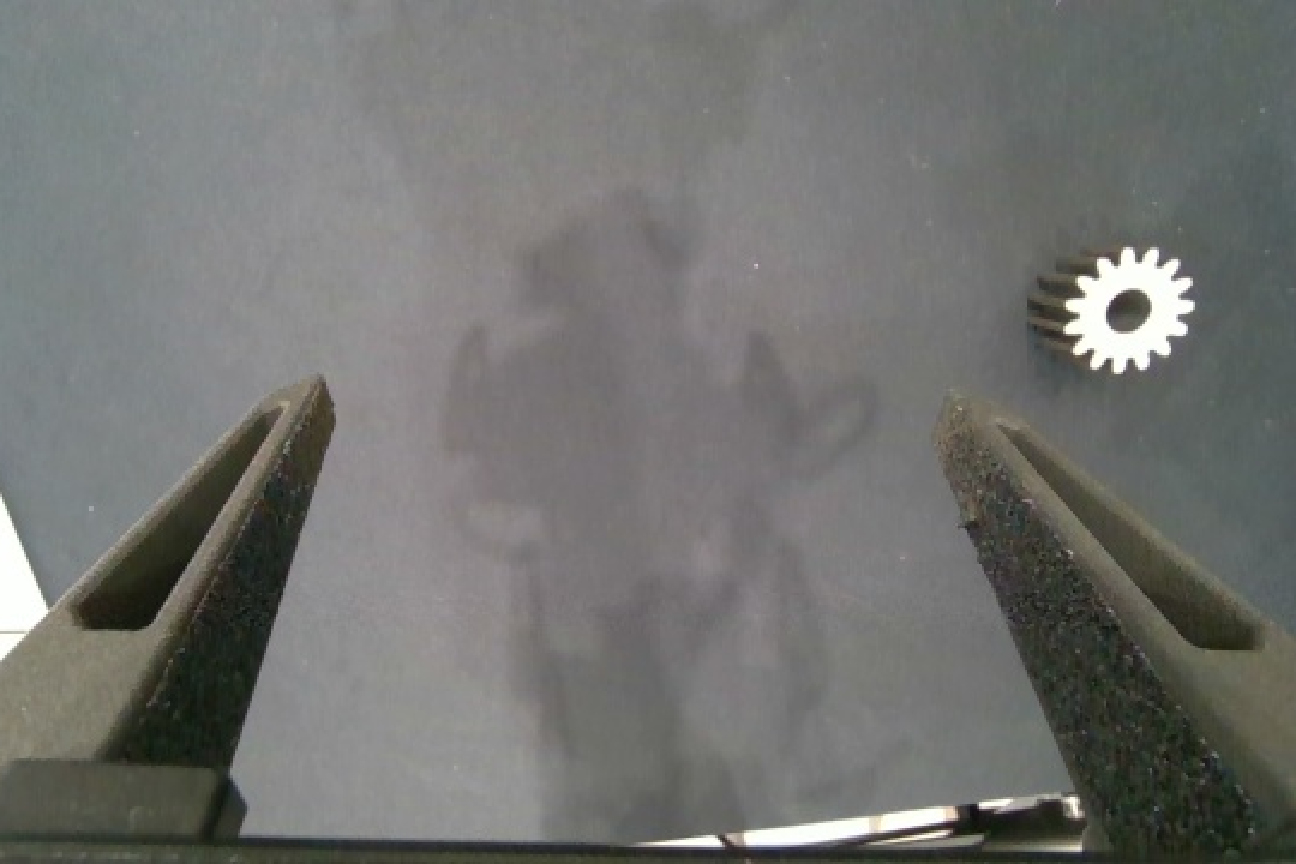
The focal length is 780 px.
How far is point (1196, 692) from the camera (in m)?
0.073
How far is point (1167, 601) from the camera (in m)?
0.088
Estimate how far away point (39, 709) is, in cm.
6.7
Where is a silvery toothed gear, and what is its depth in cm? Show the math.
Pixel: (1110, 303)
Edge pixels: (1111, 250), (1111, 370)
Apparent size = 370 - 250 = 120 px
True size ≈ 4.1 cm
Depth = focal length · true size / apparent size = 780 · 4.1 / 120 = 26.6 cm
